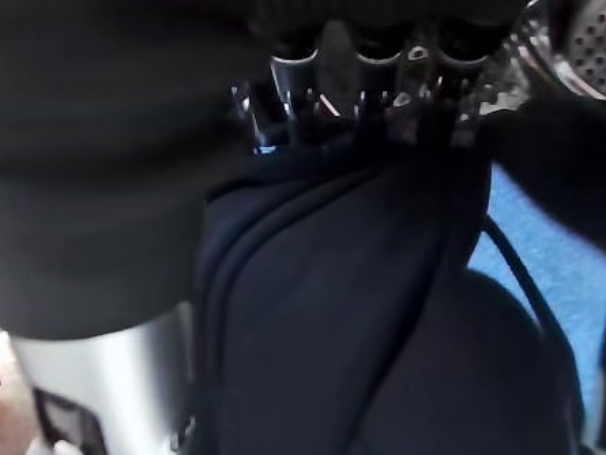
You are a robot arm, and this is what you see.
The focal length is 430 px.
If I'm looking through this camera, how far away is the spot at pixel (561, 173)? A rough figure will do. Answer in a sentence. The range from the camera to the spot at pixel (561, 173) is 122 millimetres.
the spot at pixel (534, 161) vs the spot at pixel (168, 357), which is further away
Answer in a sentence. Checking the spot at pixel (534, 161) against the spot at pixel (168, 357), the farther from the camera turns out to be the spot at pixel (534, 161).
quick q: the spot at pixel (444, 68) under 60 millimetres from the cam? Nope.
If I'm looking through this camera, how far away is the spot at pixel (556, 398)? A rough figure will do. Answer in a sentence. In this image, the depth of the spot at pixel (556, 398) is roughly 97 millimetres.
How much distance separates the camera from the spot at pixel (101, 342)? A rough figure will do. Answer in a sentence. The spot at pixel (101, 342) is at a depth of 79 millimetres.
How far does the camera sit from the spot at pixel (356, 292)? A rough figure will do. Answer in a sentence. The estimated depth of the spot at pixel (356, 292) from the camera is 95 millimetres.
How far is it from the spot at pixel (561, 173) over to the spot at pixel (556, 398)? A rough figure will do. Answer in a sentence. The spot at pixel (561, 173) and the spot at pixel (556, 398) sit about 63 millimetres from each other.
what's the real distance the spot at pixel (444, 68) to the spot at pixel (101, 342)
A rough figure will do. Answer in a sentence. Between the spot at pixel (444, 68) and the spot at pixel (101, 342), the distance is 97 millimetres.
